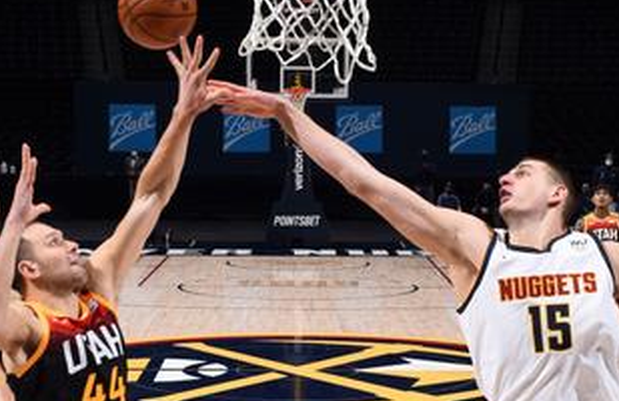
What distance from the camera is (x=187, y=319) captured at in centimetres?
1293

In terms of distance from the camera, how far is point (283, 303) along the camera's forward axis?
13980mm

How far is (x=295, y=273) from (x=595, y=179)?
6905 mm

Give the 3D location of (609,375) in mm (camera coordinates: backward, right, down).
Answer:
(-3562, 886, 517)

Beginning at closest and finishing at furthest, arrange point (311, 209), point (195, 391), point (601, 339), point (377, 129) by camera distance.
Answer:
1. point (601, 339)
2. point (195, 391)
3. point (311, 209)
4. point (377, 129)

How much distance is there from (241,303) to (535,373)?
10.6 m

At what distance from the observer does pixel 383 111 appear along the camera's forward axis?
23676mm

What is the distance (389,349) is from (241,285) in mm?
4394

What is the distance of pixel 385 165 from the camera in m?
23.7

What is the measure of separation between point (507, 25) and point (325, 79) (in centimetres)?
901

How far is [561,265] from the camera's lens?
11.5ft

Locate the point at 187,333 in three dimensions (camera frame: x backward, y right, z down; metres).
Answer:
(-12.13, -1.22, 1.33)

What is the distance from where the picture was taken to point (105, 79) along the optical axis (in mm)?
26969

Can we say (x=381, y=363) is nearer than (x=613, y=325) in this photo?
No

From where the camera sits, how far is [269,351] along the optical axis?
36.9 feet

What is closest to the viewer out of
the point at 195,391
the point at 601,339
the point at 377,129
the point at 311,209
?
the point at 601,339

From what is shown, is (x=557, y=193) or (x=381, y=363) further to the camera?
(x=381, y=363)

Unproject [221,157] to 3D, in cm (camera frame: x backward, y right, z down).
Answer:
(-2367, -172, -84)

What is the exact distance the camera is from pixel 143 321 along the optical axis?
505 inches

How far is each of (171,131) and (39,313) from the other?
80 centimetres

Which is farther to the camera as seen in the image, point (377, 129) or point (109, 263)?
point (377, 129)

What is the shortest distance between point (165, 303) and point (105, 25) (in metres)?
15.8

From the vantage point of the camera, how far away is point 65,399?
3679 millimetres
